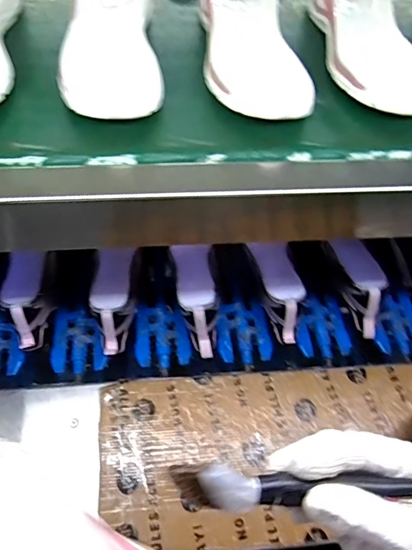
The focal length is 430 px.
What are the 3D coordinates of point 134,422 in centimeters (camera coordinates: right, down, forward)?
(-10.4, 21.2, 62.1)

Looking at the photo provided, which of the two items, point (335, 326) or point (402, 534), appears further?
point (335, 326)

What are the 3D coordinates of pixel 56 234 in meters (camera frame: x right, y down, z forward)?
(-0.238, -0.064, 0.682)

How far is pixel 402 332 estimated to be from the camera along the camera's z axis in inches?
30.35

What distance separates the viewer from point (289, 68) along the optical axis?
0.43 meters

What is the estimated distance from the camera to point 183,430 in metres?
0.63

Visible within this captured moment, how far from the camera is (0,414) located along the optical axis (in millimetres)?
639

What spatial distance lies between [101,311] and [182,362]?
162 mm

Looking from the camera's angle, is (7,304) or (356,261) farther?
(356,261)

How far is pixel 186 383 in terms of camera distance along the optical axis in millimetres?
657

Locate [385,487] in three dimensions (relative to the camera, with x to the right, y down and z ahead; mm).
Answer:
(105, 125, 262)

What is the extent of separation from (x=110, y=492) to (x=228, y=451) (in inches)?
6.69

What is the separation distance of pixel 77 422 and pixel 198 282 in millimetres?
274

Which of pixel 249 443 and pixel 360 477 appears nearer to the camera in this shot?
pixel 360 477

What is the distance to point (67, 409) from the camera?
2.024 ft

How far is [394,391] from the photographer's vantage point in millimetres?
686

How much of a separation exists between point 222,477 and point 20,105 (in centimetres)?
37.0

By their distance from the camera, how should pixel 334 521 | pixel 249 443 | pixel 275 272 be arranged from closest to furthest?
1. pixel 334 521
2. pixel 249 443
3. pixel 275 272

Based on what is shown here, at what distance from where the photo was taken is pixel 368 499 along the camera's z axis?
0.830ft

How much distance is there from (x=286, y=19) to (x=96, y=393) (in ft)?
1.84

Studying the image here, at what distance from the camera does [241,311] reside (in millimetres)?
766

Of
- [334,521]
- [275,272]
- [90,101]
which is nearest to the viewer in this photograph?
[334,521]

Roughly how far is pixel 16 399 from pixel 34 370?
0.792ft
